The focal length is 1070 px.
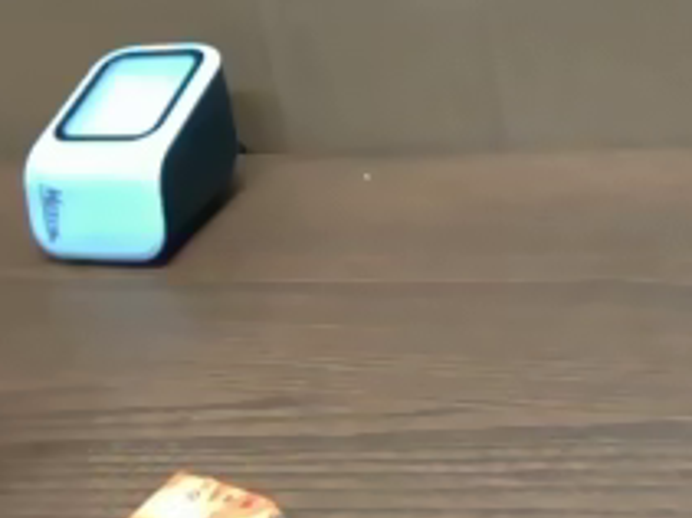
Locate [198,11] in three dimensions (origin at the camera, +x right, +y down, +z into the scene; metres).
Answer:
(-0.095, -0.161, 0.687)

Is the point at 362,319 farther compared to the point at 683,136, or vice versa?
the point at 683,136

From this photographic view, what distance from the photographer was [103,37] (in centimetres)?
72.6

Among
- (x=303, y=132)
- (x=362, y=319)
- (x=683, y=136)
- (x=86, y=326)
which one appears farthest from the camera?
(x=303, y=132)

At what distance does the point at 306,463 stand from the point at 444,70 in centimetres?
30.7

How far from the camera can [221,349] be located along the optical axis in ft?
1.660

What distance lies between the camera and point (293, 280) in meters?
0.556

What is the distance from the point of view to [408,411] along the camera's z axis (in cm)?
43.9

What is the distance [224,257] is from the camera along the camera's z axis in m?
0.594

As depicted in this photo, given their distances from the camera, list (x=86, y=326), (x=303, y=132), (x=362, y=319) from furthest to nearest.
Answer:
1. (x=303, y=132)
2. (x=86, y=326)
3. (x=362, y=319)

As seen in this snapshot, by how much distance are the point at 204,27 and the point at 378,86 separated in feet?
0.401

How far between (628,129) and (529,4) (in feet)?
0.312

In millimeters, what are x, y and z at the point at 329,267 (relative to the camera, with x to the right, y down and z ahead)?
(-7, 4, 560)

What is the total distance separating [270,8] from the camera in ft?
2.187

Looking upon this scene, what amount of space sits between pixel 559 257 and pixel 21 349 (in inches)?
10.69

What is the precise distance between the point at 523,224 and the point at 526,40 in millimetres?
124

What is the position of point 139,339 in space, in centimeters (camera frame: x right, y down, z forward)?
(-10.0, 3.8, 52.9)

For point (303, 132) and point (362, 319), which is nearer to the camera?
point (362, 319)

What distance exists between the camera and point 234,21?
2.230 ft

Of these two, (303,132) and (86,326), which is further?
(303,132)

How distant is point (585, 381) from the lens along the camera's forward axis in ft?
1.426

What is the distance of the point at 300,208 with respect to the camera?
630mm

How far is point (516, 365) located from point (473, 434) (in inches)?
1.85
